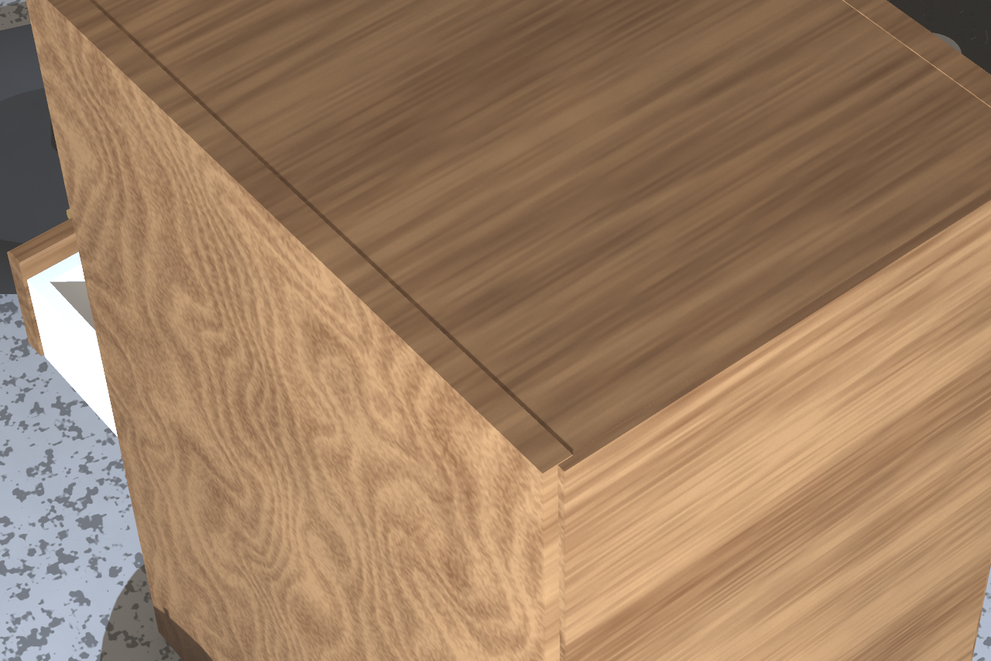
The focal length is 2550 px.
Along the viewing direction, how far away is the spot at 162,556?
A: 1.23 metres
B: 2.21 metres
A: 1.23 metres
Please identify which of the spot at 42,193 and the spot at 889,172 is nearest the camera.
A: the spot at 889,172
B: the spot at 42,193
A: the spot at 889,172
Please compute the straight-line distance between the spot at 889,172 and the spot at 957,299.
A: 0.06 metres
B: 0.08 metres
C: 0.04 metres
D: 0.12 metres
A: 0.06 metres
Depth reading at the spot at 957,299?
A: 1.52 metres
B: 4.19 metres
C: 2.52 metres
D: 0.92 metres
D: 0.92 metres
